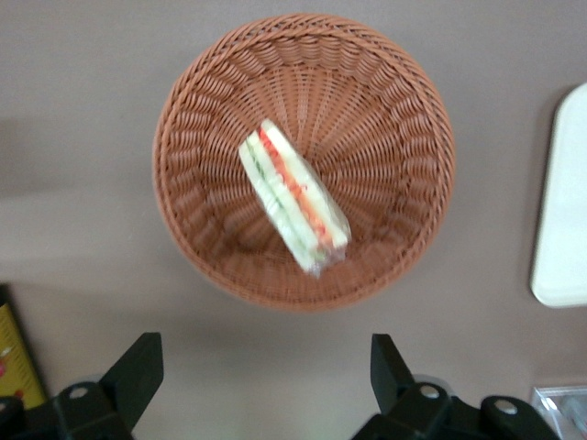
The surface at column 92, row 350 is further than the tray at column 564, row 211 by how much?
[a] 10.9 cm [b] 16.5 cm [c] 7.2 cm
c

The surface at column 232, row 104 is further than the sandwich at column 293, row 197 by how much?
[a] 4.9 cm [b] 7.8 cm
a

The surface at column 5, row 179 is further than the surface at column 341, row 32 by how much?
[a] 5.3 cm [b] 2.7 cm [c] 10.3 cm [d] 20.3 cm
c

